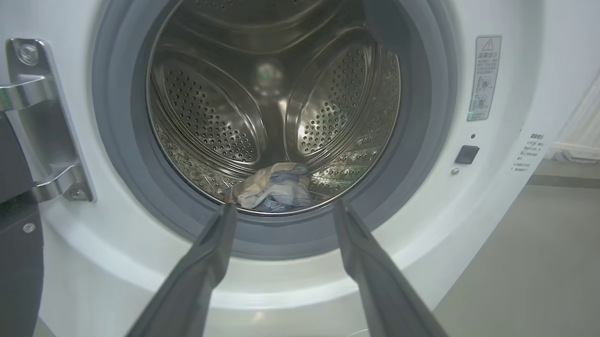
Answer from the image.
**Question:** Please determine how far apart the grey seal @ x=421, y=115 and point x=27, y=141 are. Report lengths in cm. A rough figure will do. Answer in JSON.
**Answer:** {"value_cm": 33}

**Question:** From the camera, how far is the grey seal @ x=421, y=115? Report lengths in cm. A rough figure will do. Answer in JSON.
**Answer:** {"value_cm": 25}

**Question:** farther from camera: point x=454, y=259 or point x=77, y=290? Answer in JSON.
**Answer:** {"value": "point x=454, y=259"}

**Question:** Give the depth of point x=485, y=163 relative to the camera. Report lengths in cm. A rough figure will do. Answer in JSON.
**Answer:** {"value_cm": 28}

